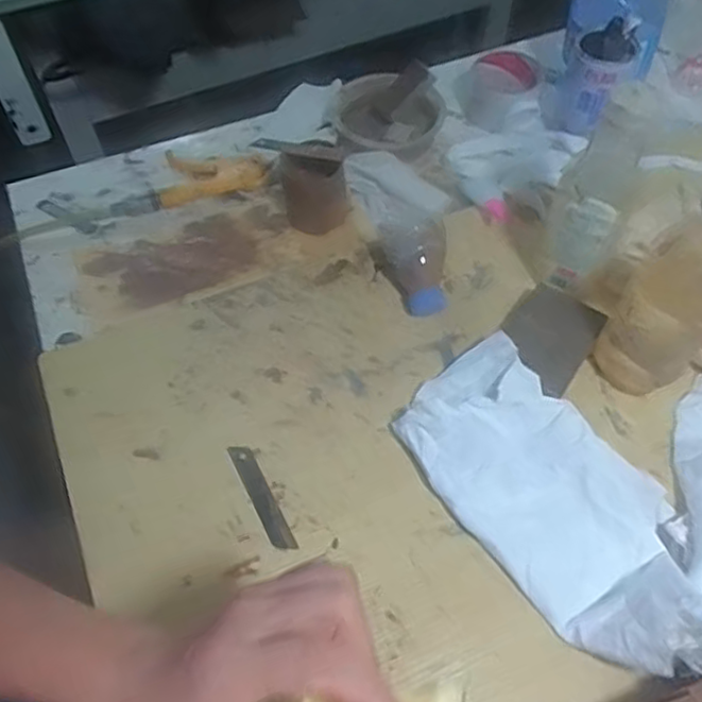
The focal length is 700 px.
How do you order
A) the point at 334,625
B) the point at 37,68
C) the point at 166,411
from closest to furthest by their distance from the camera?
1. the point at 334,625
2. the point at 166,411
3. the point at 37,68

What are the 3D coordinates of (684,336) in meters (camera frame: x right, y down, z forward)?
(0.247, -0.011, 0.526)

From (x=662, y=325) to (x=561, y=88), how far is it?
1.220ft

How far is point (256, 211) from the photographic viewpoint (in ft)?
2.47

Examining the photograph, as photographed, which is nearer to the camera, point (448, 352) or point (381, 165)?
point (448, 352)

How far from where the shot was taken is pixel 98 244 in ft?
2.38

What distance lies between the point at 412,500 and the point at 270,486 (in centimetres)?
11.5

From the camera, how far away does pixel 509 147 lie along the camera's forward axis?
0.78 metres

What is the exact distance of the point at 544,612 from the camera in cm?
51.3

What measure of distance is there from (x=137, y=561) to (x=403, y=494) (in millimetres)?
213

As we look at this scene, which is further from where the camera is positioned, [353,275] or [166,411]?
[353,275]

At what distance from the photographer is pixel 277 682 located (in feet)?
0.89

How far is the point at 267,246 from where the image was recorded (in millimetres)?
724

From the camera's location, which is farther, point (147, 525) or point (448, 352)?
point (448, 352)

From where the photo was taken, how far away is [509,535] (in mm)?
542

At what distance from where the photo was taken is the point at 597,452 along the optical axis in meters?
0.56

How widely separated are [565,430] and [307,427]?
0.21 m

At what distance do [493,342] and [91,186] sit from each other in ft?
1.57

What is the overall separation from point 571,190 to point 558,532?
0.28 m

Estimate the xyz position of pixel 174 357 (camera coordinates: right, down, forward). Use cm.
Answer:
(-16.1, 0.6, 63.6)

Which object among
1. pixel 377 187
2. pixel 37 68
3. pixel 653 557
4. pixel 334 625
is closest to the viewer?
pixel 334 625

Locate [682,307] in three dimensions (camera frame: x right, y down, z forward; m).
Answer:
(0.241, -0.032, 0.516)

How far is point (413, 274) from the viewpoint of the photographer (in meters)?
0.67
